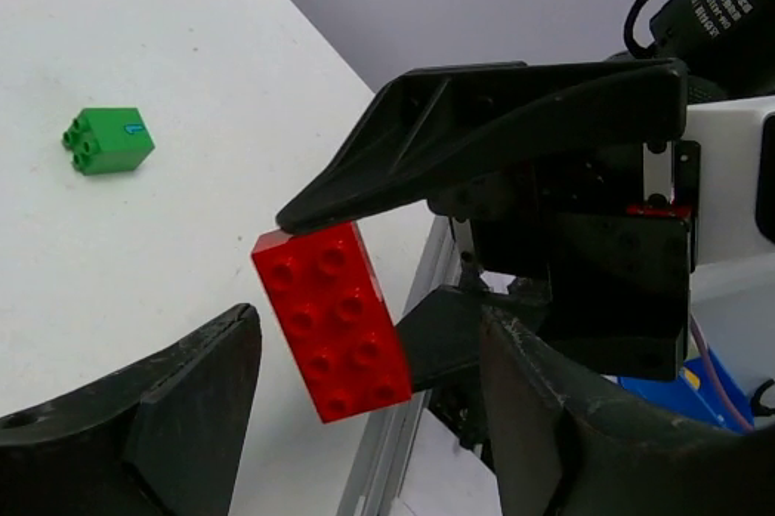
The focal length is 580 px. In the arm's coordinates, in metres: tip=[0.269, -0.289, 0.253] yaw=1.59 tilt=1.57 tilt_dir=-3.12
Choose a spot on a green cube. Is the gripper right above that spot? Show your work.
Green cube: at (108, 139)
Where the gripper would land: (33, 506)
Error right in the picture ≈ -0.045 m, ignoring height (the point only appears right of the landing spot because of the viewpoint)
Error up in the picture ≈ 0.208 m
Picture right, in the arm's axes = (cos(yaw), sin(yaw)) = (cos(1.59), sin(1.59)) = (-0.019, 1.000)
Picture up, in the arm's axes = (-sin(yaw), cos(yaw)) = (-1.000, -0.019)
Move = error right × picture right + error up × picture up = -0.045 × (-0.019, 1.000) + 0.208 × (-1.000, -0.019) = (-0.207, -0.049) m
New position = tip + move = (0.269, -0.289) + (-0.207, -0.049) = (0.062, -0.338) m
Distance to move = √((-0.207)² + (-0.049)²) = 0.213 m
Lined up (within 0.02 m)? 0.213 ≥ 0.02, so no
